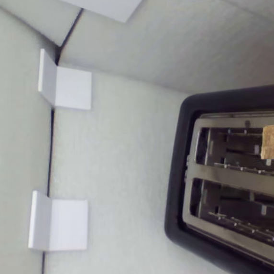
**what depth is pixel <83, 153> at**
Somewhere near 62.1 centimeters.

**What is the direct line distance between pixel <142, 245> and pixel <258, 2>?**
approx 42.2 centimeters

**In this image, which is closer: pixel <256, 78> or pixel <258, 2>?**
Pixel <258, 2>, by the look of it.

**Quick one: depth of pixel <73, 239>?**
About 55.3 centimeters from the camera.

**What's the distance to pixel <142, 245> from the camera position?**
Looks like 59.6 centimeters.

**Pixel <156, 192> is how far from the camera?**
Depth: 64.6 centimeters.

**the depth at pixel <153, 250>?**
It's 60.1 centimeters away.

